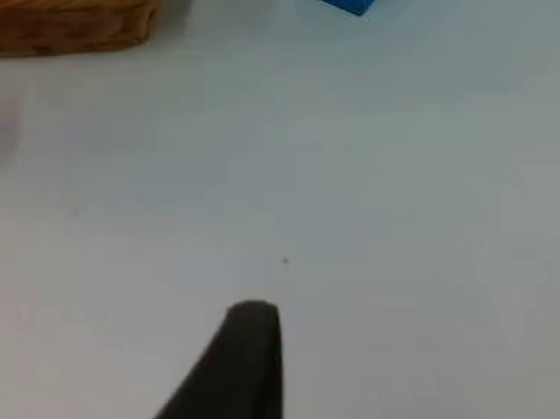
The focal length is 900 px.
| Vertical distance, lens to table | 39 cm |
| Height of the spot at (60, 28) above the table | 3 cm |
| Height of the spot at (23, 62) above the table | 0 cm |
